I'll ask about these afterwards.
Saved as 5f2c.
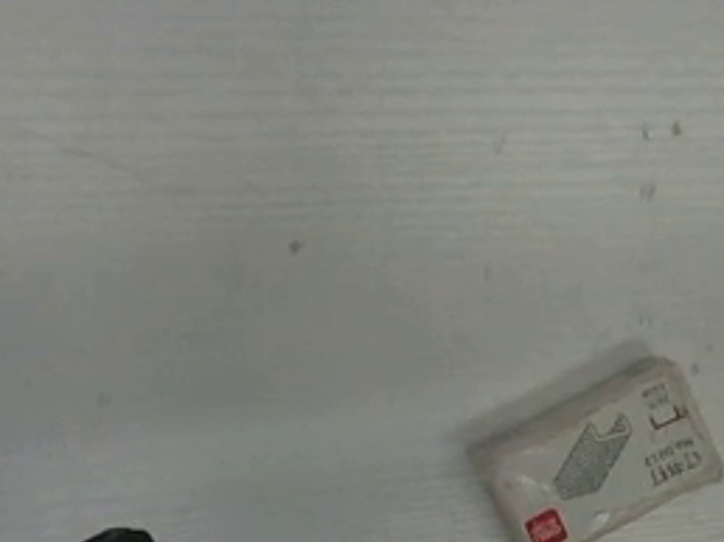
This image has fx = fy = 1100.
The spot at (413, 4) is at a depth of 259 millimetres.
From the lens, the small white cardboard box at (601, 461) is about 249 millimetres away.
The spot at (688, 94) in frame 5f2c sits 263 millimetres from the camera.
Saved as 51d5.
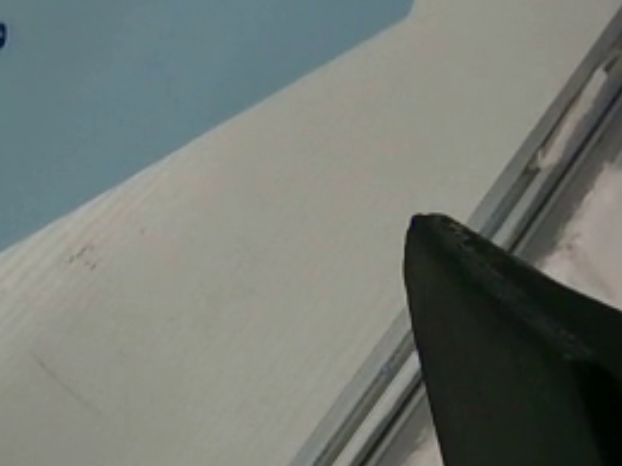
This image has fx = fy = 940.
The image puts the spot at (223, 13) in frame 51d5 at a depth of 322 millimetres.
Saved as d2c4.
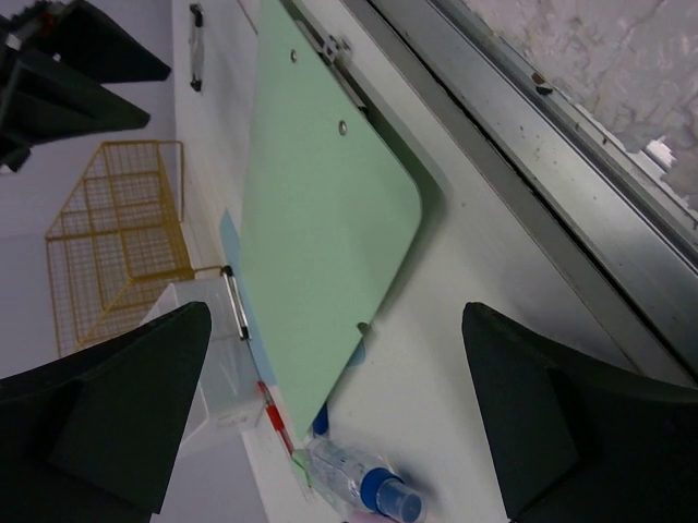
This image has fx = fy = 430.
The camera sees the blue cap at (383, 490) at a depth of 231 millimetres.
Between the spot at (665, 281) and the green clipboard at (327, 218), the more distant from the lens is the green clipboard at (327, 218).
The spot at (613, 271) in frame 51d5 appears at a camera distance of 431 millimetres.
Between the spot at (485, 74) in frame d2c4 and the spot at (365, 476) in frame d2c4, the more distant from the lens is the spot at (365, 476) in frame d2c4.
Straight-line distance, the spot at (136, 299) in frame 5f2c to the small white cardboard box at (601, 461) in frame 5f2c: 112 millimetres.
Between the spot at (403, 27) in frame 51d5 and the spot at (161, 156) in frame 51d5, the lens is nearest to the spot at (161, 156) in frame 51d5.
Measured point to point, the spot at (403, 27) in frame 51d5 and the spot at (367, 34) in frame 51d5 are 17 millimetres apart.
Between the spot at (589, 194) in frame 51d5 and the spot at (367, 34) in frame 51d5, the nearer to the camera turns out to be the spot at (367, 34) in frame 51d5.
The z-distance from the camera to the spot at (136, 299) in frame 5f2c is 258 millimetres.
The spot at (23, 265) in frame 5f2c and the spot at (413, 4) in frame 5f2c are 104 millimetres apart.
